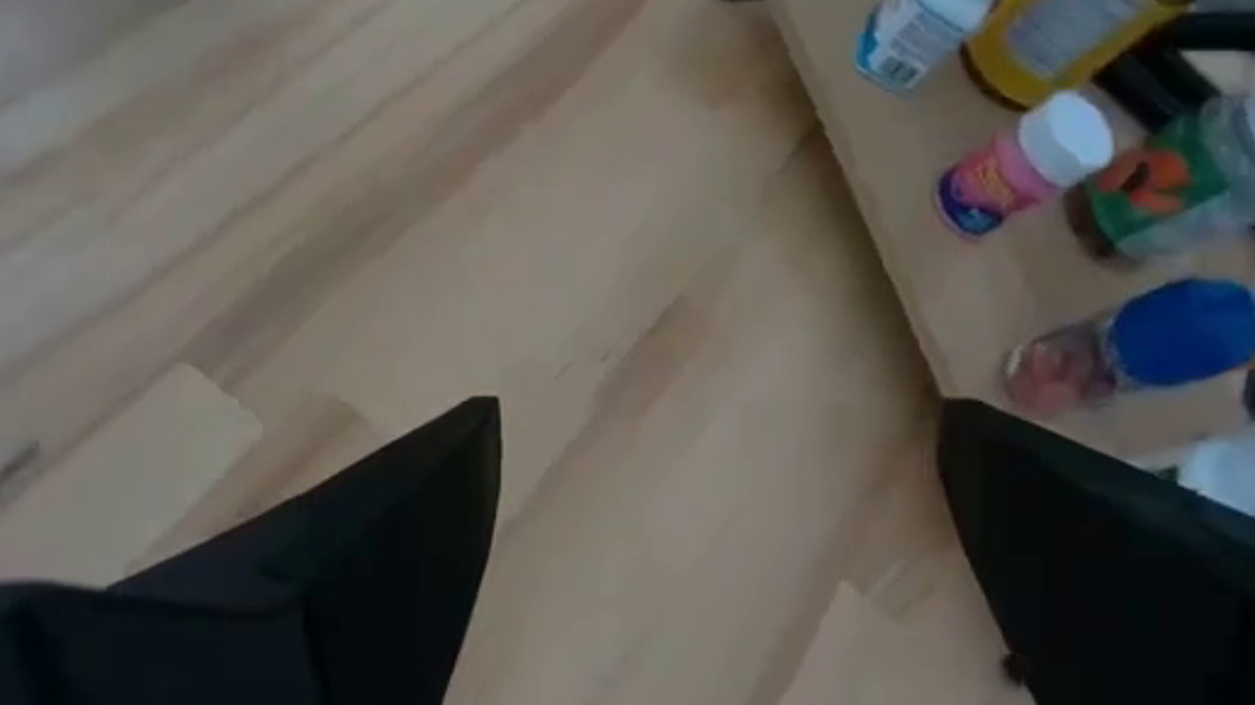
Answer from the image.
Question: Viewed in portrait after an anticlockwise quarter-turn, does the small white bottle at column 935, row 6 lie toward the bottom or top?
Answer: Top

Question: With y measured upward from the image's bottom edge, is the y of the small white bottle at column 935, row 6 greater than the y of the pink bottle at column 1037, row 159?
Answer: Yes

